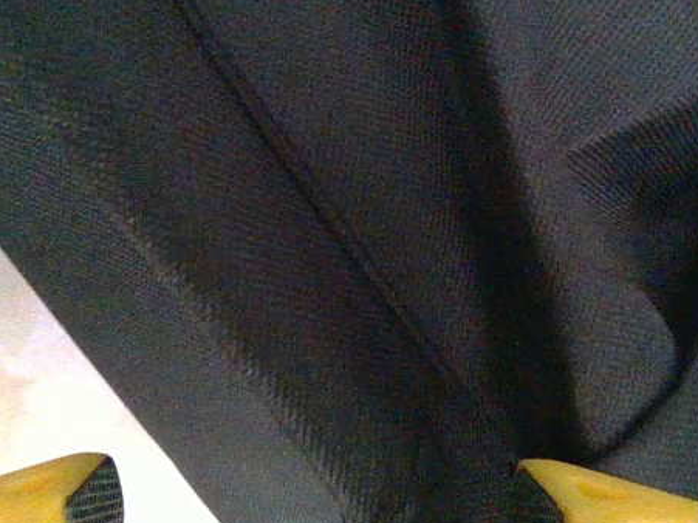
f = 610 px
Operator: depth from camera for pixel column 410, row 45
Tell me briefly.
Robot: From where the picture was taken, pixel column 410, row 45 is about 4.0 inches away.
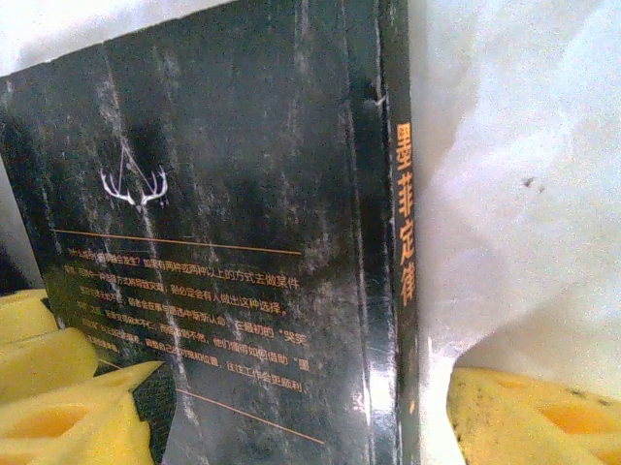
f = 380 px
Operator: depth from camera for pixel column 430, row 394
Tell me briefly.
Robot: From where the picture was taken, pixel column 430, row 394 is about 3.7 inches away.
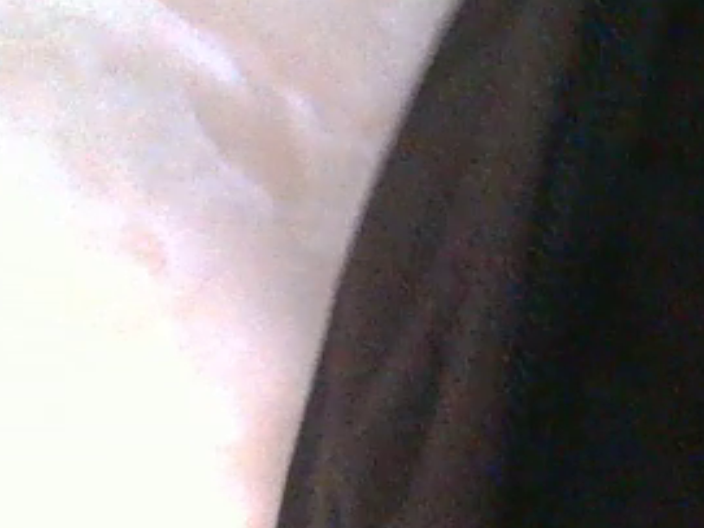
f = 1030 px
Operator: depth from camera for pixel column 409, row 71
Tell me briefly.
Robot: From where the picture was taken, pixel column 409, row 71 is about 8.1 inches away.
